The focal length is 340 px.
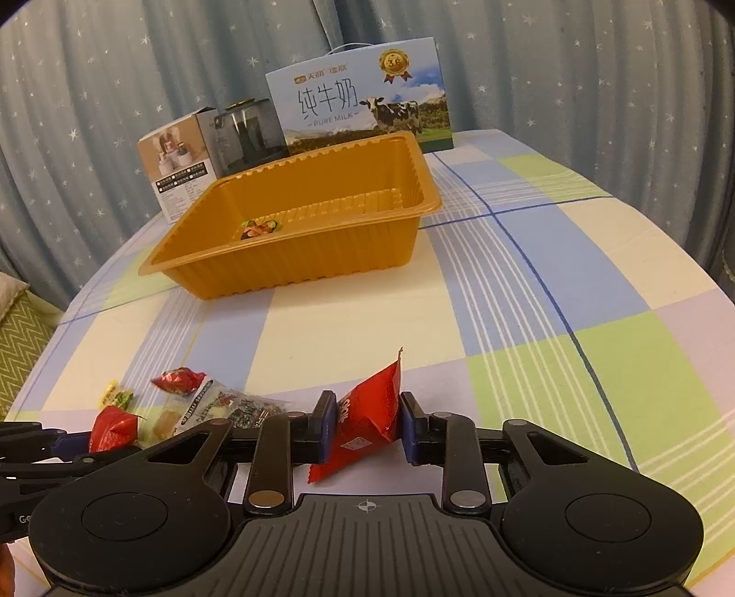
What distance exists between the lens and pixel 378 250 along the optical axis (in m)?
0.268

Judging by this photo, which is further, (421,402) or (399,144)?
(399,144)

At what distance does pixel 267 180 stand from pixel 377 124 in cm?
21.9

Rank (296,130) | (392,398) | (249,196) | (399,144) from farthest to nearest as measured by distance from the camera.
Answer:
(296,130), (249,196), (399,144), (392,398)

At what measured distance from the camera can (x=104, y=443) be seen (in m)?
0.162

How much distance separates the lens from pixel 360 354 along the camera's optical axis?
0.224m

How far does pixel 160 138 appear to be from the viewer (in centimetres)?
46.7

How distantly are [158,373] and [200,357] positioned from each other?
0.045m

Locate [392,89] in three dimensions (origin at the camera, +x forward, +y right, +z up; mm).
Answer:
(455, 40, 362)

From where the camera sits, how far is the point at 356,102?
0.469m

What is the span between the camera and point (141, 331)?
12.21 inches

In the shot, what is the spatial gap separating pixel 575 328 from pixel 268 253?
23.2 centimetres

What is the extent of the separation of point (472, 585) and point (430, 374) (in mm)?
164

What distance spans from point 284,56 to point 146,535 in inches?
29.18

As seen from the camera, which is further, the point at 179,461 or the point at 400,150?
the point at 400,150

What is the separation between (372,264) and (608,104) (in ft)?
2.996

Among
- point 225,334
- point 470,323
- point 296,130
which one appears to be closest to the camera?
point 470,323

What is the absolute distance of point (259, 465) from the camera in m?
0.067

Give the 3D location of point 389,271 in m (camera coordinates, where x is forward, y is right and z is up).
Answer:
(0.285, 0.019, 0.039)

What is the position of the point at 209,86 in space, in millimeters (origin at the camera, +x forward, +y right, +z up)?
(592, -360, 529)

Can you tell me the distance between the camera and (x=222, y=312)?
11.74 inches

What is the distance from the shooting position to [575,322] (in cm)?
19.8

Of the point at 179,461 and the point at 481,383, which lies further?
the point at 481,383
